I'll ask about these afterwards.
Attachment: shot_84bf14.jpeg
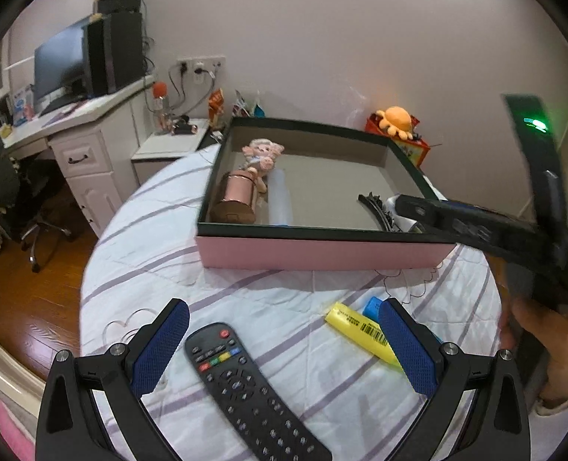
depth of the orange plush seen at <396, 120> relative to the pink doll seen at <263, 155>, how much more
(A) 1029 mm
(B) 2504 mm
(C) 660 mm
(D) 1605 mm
(C) 660 mm
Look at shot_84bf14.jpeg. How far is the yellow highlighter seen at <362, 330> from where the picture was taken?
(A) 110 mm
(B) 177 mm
(B) 177 mm
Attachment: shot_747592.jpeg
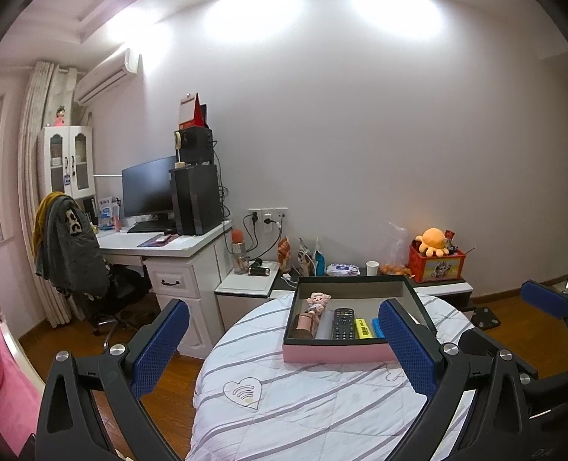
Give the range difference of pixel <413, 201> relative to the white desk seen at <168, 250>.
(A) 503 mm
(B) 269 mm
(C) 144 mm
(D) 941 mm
(B) 269 mm
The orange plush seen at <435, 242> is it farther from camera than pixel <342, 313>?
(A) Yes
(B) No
(A) Yes
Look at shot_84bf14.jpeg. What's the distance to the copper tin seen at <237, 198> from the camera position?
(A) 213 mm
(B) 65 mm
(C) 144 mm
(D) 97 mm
(A) 213 mm
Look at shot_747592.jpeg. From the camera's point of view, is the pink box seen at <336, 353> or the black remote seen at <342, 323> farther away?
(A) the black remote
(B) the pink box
(A) the black remote
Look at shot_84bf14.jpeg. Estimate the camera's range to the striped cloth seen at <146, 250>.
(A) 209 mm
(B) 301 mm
(A) 209 mm
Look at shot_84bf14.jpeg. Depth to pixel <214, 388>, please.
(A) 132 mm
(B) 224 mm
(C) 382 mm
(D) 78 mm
(A) 132 mm
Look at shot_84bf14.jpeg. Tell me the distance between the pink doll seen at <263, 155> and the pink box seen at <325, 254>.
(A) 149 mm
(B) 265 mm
(A) 149 mm
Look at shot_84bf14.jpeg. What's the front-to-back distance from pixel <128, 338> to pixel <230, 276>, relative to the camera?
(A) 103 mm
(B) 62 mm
(B) 62 mm
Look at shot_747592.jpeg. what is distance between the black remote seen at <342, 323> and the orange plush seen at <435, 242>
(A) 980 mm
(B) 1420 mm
(A) 980 mm
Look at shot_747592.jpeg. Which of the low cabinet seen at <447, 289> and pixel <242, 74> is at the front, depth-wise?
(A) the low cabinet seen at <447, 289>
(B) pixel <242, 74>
(A) the low cabinet seen at <447, 289>
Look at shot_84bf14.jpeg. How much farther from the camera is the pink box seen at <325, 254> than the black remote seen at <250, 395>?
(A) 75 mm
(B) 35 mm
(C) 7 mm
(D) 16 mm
(A) 75 mm
